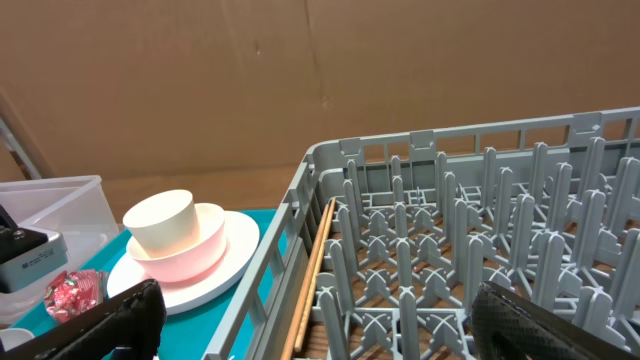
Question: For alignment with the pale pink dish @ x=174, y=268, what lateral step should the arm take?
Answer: Left by 16.5cm

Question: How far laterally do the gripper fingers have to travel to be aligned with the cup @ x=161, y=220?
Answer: Left by 17.2cm

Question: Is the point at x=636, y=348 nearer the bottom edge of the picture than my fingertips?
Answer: Yes

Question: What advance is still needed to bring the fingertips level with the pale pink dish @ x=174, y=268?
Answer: 22.0cm

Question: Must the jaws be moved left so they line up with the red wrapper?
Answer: Yes

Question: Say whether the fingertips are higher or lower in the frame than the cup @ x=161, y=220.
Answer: Lower

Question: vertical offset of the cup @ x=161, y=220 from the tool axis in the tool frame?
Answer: Down by 11.7cm

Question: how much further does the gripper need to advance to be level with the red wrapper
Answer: 21.1cm

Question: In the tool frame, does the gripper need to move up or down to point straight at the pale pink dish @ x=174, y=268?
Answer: Down

